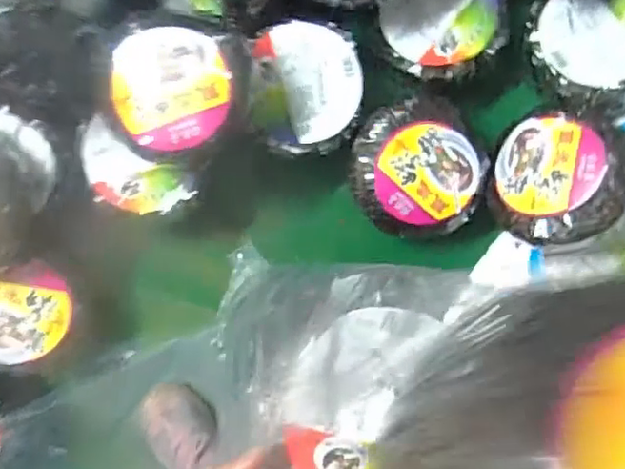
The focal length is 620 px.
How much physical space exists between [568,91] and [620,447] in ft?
2.395

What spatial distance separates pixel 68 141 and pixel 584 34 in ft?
2.274

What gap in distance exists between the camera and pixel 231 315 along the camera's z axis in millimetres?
910

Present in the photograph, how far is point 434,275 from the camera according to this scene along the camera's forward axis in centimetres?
92.7

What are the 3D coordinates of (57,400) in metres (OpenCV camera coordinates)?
(-0.359, 0.234, 0.872)

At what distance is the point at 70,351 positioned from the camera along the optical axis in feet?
2.820

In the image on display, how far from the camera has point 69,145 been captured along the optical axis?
808 mm

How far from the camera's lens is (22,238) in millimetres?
786

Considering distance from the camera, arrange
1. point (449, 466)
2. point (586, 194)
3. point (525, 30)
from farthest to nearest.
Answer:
point (525, 30)
point (586, 194)
point (449, 466)

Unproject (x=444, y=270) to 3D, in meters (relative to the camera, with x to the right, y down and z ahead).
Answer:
(0.197, 0.053, 0.929)

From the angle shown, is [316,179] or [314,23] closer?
[314,23]

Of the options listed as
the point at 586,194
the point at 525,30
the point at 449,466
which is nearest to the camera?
the point at 449,466

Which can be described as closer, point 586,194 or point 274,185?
point 586,194

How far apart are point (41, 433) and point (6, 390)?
90 mm

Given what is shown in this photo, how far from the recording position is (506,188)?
0.819m

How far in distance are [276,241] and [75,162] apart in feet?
0.964

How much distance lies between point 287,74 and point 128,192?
25.8 cm

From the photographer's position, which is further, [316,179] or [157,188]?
[316,179]

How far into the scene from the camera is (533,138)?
0.810 m

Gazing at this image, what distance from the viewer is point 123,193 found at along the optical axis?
797mm

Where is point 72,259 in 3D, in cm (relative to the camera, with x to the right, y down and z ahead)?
(-32.2, 3.4, 82.7)

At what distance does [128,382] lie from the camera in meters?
0.907

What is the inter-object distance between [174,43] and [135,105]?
0.082 metres
